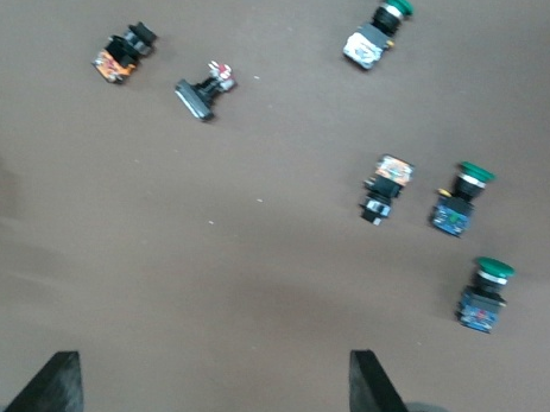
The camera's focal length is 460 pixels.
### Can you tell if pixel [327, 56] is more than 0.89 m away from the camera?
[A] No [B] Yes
[A]

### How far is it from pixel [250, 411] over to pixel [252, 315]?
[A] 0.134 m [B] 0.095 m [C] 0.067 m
[A]

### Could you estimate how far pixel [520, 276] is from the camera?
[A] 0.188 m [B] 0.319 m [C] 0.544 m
[C]

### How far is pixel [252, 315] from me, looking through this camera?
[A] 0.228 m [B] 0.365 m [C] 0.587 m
[C]

